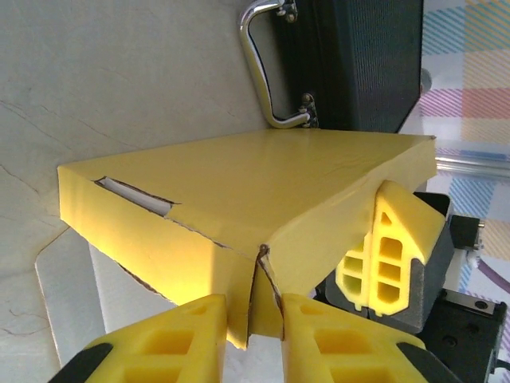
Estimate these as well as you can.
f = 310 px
The paper box at (247,217) lies roughly 28mm from the fingertips.
Distance from the fingertips to the metal handle at (252,12): 208mm.
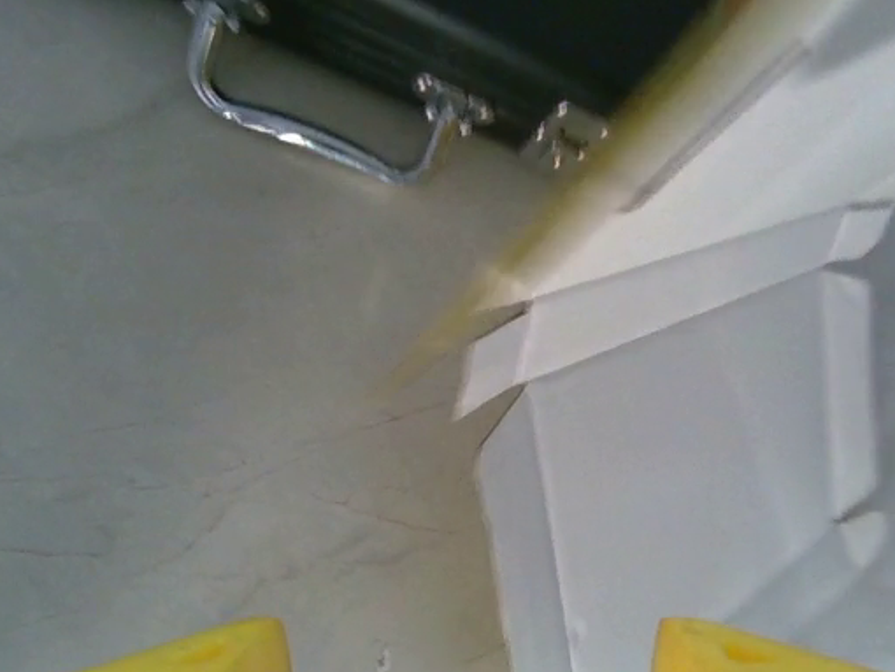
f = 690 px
The metal handle at (453,111) lies roughly 239mm from the fingertips.
Distance from the fingertips to the black case at (529,41): 237mm.
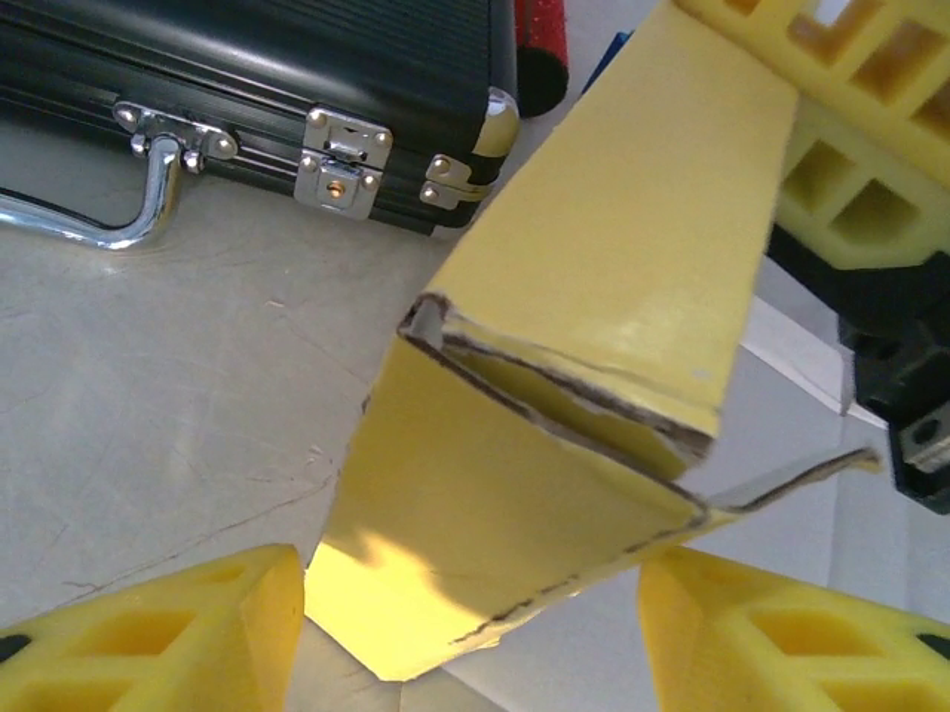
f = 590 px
The black case at (413,67) lies roughly 151mm from the fingertips.
Distance from the fingertips to the metal handle at (45,218): 167mm.
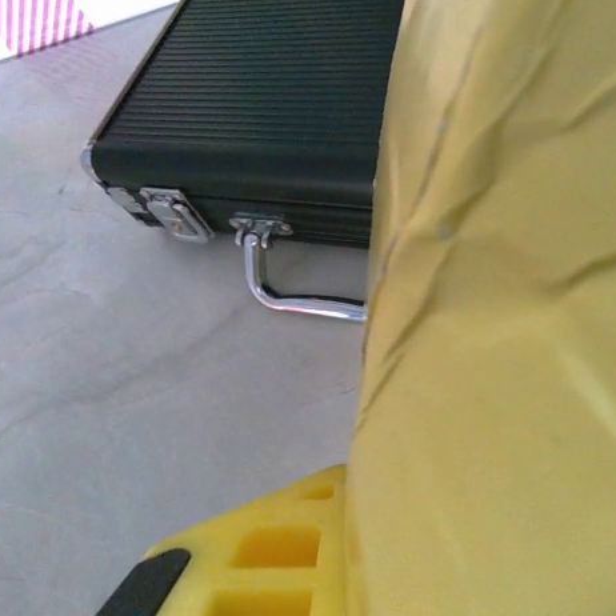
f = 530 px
The metal handle at (254,232) lies roughly 187mm from the fingertips.
Distance from the fingertips to the black case at (248,115): 204mm.
